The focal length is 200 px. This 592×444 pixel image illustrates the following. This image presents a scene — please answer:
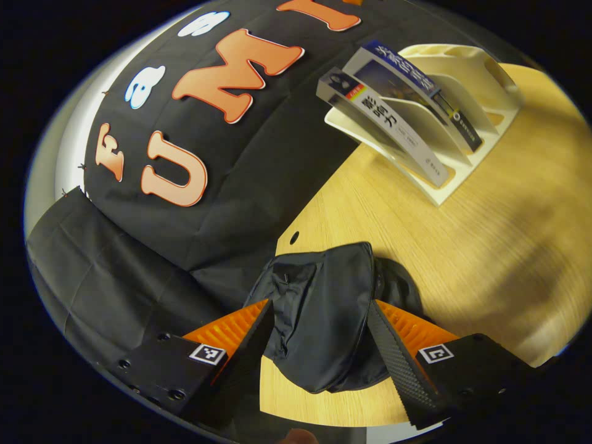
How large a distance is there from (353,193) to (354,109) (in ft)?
1.012

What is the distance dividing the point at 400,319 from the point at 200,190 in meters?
0.787

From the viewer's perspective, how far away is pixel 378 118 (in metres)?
0.209

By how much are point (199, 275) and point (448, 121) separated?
115.0 centimetres

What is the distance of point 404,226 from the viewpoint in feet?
0.956

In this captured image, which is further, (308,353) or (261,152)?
(261,152)

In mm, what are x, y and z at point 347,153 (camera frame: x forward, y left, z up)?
(710, -195, 307)

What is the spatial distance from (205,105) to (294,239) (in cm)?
63.7

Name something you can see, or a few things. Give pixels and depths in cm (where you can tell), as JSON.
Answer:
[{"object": "cream bookshelf", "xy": [479, 68]}, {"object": "black schoolbag", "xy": [325, 308]}, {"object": "white-spined book", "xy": [386, 126], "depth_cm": 21.3}, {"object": "blue book", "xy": [417, 83]}, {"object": "wooden table", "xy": [479, 246], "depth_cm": 15.5}]

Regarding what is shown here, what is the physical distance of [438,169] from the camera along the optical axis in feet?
0.781

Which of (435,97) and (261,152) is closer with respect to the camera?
(435,97)

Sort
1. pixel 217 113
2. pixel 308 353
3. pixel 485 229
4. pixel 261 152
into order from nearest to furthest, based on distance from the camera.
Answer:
pixel 485 229
pixel 308 353
pixel 217 113
pixel 261 152

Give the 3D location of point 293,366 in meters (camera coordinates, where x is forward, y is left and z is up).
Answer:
(0.229, 0.013, -0.254)

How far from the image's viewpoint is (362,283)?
0.725ft

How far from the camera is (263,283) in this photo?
507mm

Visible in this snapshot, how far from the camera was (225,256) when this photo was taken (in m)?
0.914

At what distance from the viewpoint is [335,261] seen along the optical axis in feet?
0.978

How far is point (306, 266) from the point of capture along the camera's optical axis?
1.347ft
